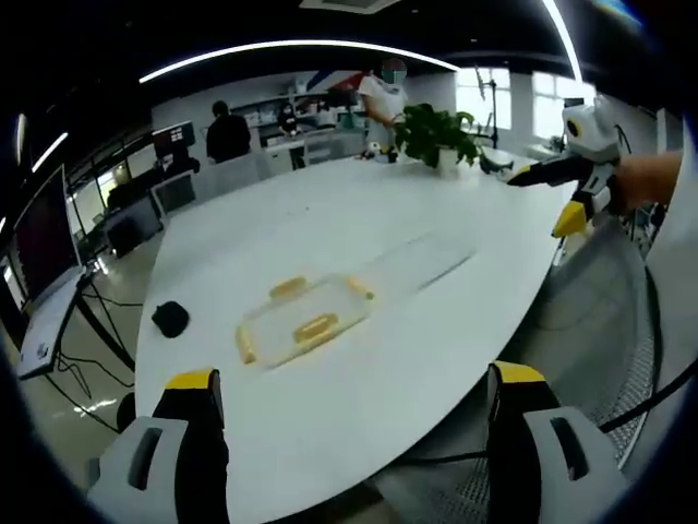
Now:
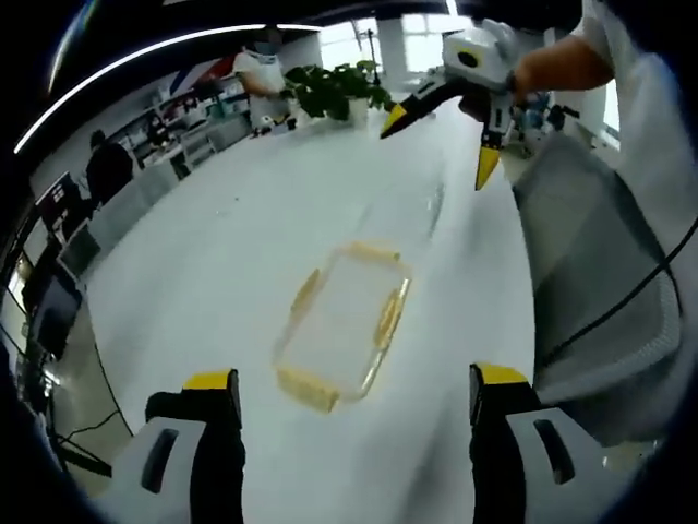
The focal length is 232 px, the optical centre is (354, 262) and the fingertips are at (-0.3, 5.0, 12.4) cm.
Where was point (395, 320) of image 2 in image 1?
[325, 336]
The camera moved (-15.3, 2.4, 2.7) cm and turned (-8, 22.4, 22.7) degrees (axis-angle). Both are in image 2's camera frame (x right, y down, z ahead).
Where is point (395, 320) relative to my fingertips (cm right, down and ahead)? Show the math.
Same point in image 1: (325, 336)
Lens distortion: small
Without the rotation = (325, 336) rotated by (8, -22.4, -22.7) degrees = (257, 332)
Disparity in x = 257 - 395 = -138 px
Pixels from centre = 257 - 354 = -97 px
Depth = (focal length · move right - pixels from centre · move ahead) / disparity = (232 · (-15.3) - (-97) · 2.7) / (-138) = (-3549.6 - (-261.9)) / (-138) = -3287.7 / (-138) = 23.8 cm
Right of the camera ≈ 4.3 cm
Down from the camera ≈ 6.1 cm
From the fingertips = (right, down, depth) - fingertips = (4.3, 6.1, 23.8) - (-0.3, 5.0, 12.4) = (4.6, 1.1, 11.4) cm
Would the fingertips close on that exact spot? no
